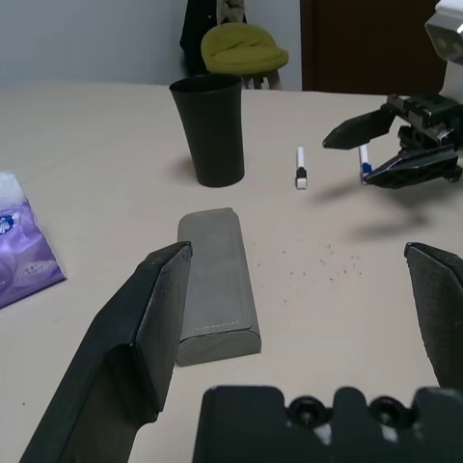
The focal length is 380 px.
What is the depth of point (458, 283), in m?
0.092
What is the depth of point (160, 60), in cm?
218.3
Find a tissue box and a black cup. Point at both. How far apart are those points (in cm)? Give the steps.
Tissue box: pixel (9, 259), depth: about 29.8 cm
Black cup: pixel (208, 100), depth: about 39.0 cm
Difference in the image plane: about 21.4 cm
Depth difference = 39.0 - 29.8 = 9.2 cm
Total distance = sqrt(difference in the image plane^2 + depth difference^2) = sqrt(21.4^2 + 9.2^2) = 23.3 cm
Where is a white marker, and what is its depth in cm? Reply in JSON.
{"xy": [301, 171], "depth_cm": 46.0}
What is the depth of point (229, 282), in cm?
28.2
